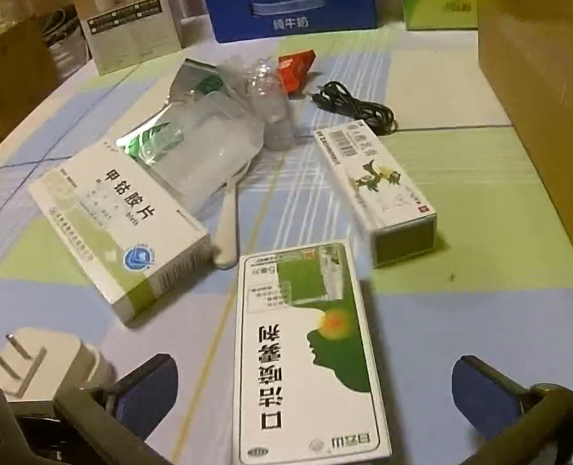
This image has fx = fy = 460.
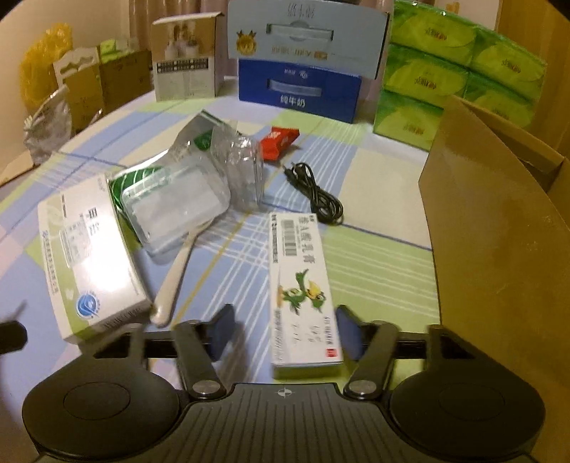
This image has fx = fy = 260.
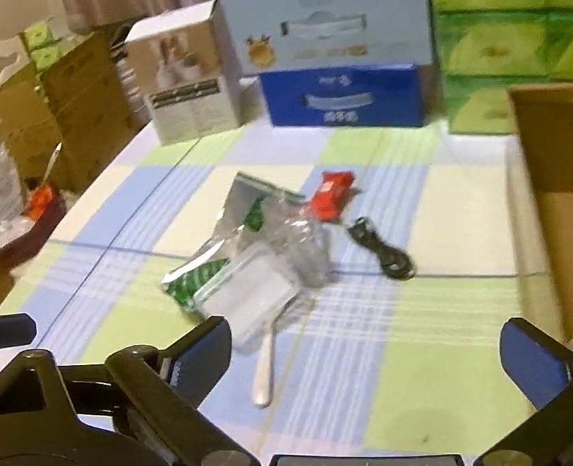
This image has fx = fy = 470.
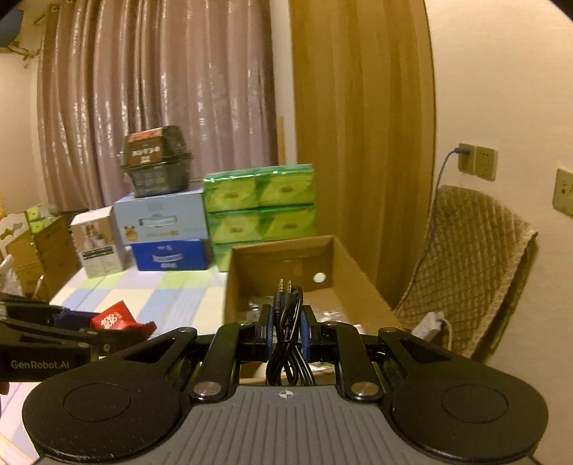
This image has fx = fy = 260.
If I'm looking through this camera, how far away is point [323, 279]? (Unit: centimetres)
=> 59.4 cm
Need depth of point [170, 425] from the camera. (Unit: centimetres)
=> 4.2 cm
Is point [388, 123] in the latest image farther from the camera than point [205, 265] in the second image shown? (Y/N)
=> Y
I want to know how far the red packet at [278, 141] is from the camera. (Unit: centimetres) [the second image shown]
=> 30.4 cm
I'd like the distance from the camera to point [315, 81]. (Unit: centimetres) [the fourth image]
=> 70.1 cm
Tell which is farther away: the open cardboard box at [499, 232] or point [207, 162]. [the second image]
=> point [207, 162]
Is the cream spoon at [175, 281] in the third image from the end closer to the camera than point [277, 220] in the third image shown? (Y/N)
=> Y
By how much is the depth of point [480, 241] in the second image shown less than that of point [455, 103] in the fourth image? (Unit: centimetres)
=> 49.9 cm
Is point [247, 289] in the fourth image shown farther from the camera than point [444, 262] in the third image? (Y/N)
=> Y
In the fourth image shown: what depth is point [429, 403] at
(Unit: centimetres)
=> 4.7 cm
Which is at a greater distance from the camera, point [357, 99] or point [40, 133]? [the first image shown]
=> point [40, 133]
